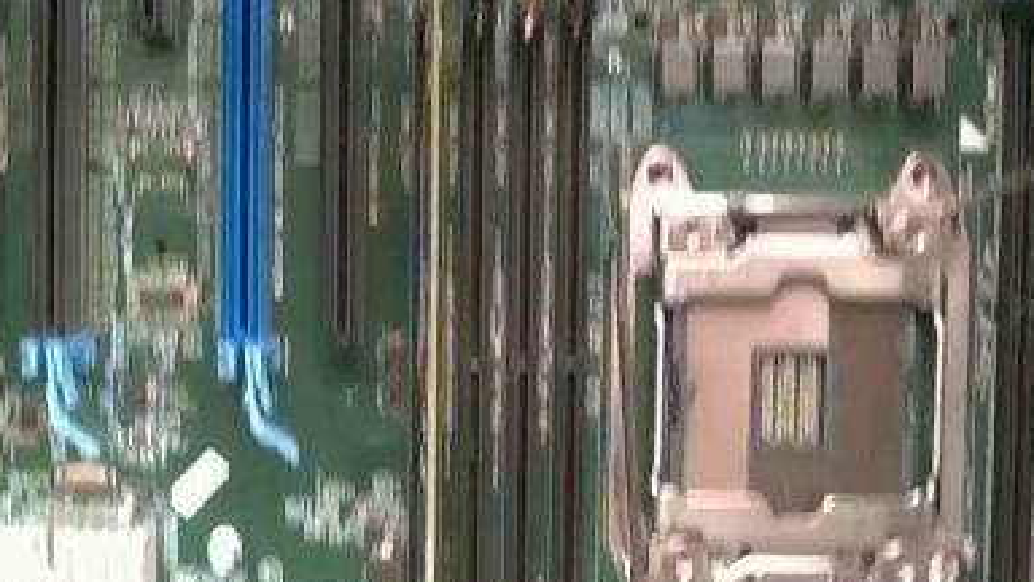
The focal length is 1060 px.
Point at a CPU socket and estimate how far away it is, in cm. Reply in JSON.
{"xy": [787, 330], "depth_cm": 22.4}
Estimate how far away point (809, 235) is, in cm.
22.2
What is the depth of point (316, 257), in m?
0.230
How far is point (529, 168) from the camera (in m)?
0.226
